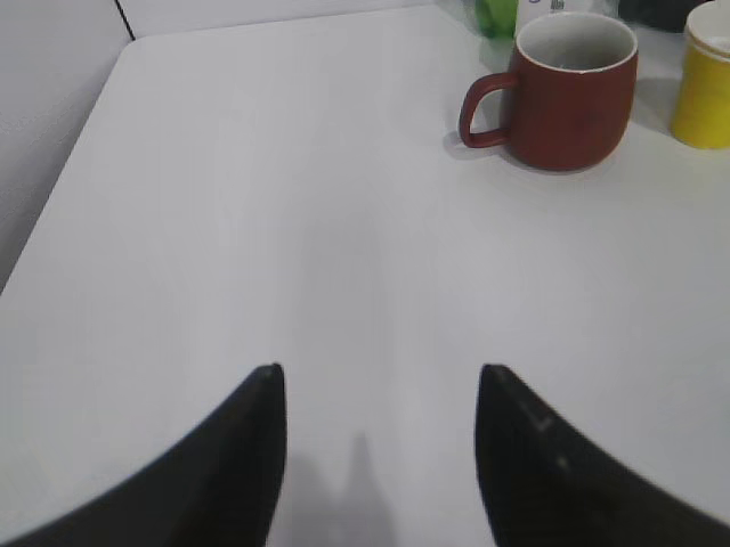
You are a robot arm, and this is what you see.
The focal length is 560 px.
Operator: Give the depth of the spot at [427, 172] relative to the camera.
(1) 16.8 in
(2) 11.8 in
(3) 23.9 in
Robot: (1) 16.8 in
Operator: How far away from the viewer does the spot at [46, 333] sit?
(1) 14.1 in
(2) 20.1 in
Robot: (1) 14.1 in
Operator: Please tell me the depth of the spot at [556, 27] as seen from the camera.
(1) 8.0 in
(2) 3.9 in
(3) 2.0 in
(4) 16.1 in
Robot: (4) 16.1 in
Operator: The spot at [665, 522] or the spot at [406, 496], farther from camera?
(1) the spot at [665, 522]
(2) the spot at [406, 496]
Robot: (2) the spot at [406, 496]
